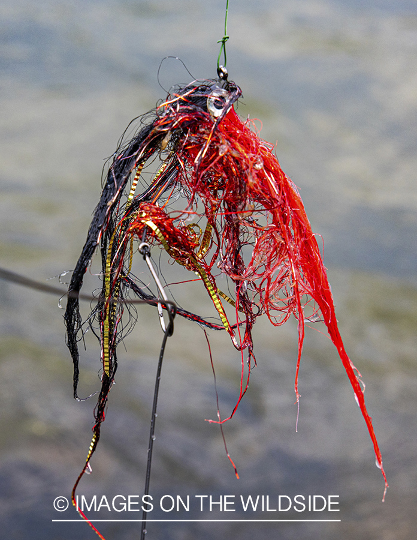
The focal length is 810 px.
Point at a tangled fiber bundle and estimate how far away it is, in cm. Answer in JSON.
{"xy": [205, 232], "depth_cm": 30.3}
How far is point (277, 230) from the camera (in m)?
0.290
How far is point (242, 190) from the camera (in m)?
0.286
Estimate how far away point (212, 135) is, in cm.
27.9
